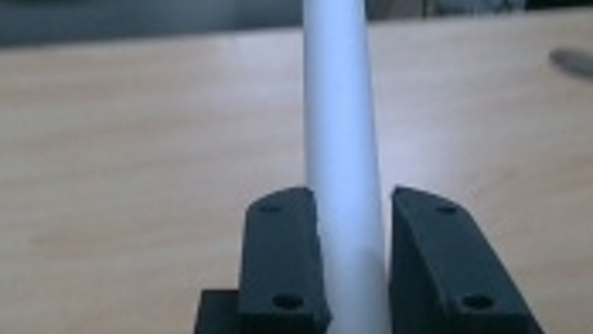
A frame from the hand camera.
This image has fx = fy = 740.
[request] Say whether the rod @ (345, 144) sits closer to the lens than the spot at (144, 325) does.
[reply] Yes.
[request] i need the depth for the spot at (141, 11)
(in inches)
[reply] I'd say 74.9 inches.
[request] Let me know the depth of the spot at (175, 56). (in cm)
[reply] I'd say 47.6 centimetres.
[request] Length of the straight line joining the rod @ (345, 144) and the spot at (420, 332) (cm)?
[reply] Close to 3.5 centimetres.
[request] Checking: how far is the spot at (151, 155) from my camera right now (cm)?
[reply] Estimated at 38.2 centimetres.
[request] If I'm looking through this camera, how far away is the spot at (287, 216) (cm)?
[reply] I'd say 9.7 centimetres.
